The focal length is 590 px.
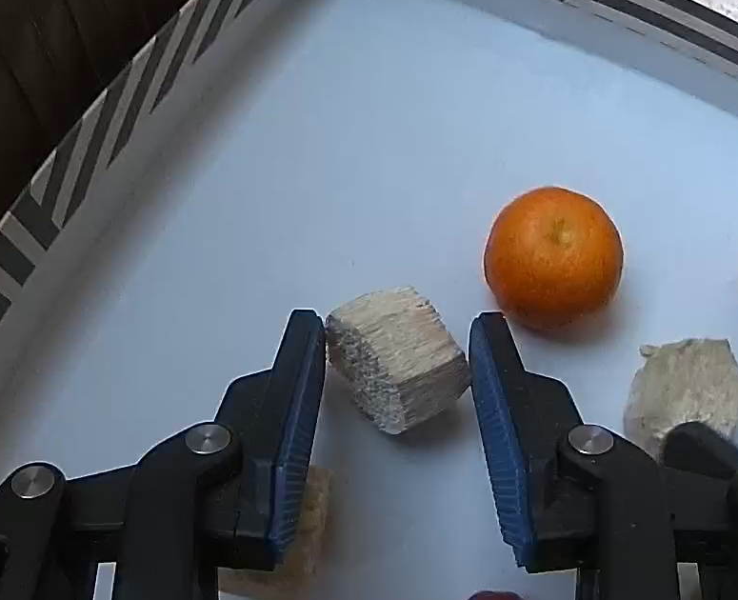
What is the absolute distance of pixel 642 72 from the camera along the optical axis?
0.178 meters

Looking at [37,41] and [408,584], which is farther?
[37,41]

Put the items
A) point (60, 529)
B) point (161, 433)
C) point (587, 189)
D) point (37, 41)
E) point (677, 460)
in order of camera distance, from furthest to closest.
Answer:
point (37, 41) → point (587, 189) → point (161, 433) → point (677, 460) → point (60, 529)

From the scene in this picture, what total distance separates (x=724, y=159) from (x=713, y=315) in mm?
59

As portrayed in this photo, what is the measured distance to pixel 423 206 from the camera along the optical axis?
157mm

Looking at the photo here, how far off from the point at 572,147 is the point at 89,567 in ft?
0.536

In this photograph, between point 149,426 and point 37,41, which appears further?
point 37,41

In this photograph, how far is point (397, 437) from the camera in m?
0.134

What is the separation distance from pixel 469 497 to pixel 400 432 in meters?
0.022

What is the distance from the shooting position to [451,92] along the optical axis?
0.173 m

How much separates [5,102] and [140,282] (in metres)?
0.161

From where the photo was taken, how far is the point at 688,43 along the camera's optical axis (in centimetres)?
16.0

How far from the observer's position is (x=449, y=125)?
168 millimetres

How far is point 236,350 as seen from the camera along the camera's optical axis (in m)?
0.141

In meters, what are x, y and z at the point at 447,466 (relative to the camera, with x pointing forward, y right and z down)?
(0.132, 0.018, 0.039)

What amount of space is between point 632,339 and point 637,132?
7.1cm

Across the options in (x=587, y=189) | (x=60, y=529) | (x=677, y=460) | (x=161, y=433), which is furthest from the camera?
(x=587, y=189)

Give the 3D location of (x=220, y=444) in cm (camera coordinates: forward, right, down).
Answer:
(8.2, -2.1, 2.1)

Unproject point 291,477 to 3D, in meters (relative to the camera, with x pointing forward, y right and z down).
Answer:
(0.083, -0.011, 0.026)

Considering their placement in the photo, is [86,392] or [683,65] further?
[683,65]

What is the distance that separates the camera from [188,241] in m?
0.151

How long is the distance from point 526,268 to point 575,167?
5.7 centimetres

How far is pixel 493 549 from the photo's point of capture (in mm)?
124
